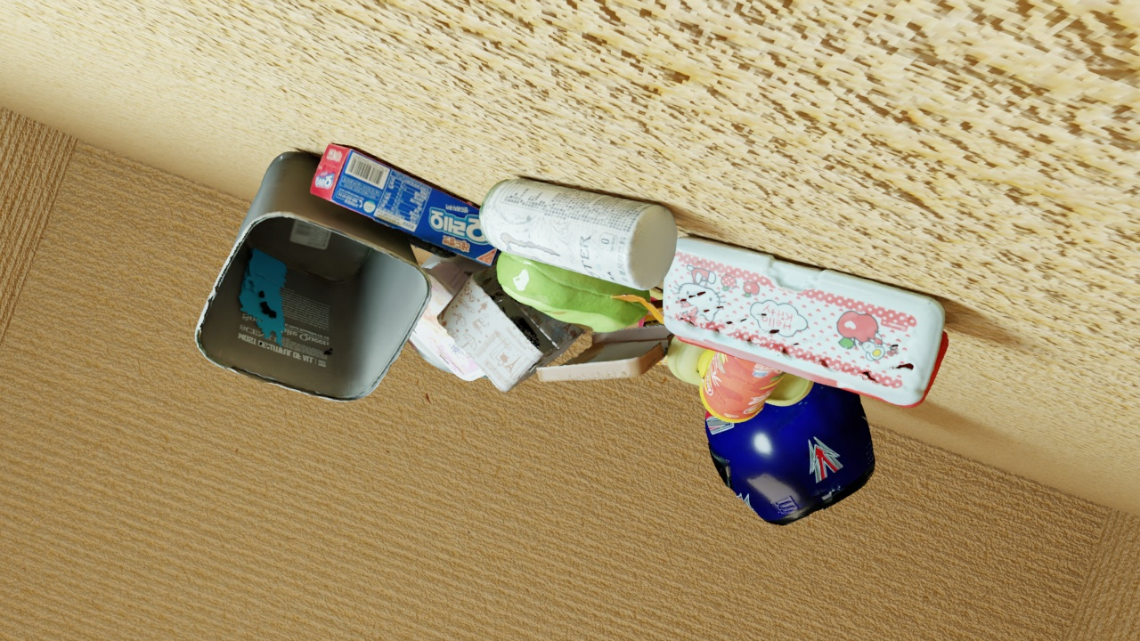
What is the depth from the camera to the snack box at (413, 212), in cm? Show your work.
Edges: (314, 173), (495, 249)
Actual size across the line of sight ~ 20.6 cm
Size in pixels = sqrt((495 - 314)**2 + (249 - 173)**2) = 196 px
Focal length ~ 820 px
Depth = focal length * actual size / size in pixels = 820 * 20.6 / 196 = 86.2 cm
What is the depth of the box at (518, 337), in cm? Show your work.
Edges: (463, 285), (554, 360)
Actual size across the line of sight ~ 14.4 cm
Size in pixels = sqrt((554 - 463)**2 + (360 - 285)**2) = 118 px
Depth = focal length * actual size / size in pixels = 820 * 14.4 / 118 = 100.1 cm
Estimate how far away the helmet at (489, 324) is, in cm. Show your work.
Edges: (423, 263), (565, 339)
Actual size across the line of sight ~ 24.5 cm
Size in pixels = sqrt((565 - 423)**2 + (339 - 263)**2) = 161 px
Depth = focal length * actual size / size in pixels = 820 * 24.5 / 161 = 124.8 cm
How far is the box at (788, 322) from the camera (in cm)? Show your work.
Edges: (664, 280), (942, 359)
Actual size across the line of sight ~ 21.3 cm
Size in pixels = sqrt((942 - 664)**2 + (359 - 280)**2) = 289 px
Depth = focal length * actual size / size in pixels = 820 * 21.3 / 289 = 60.4 cm
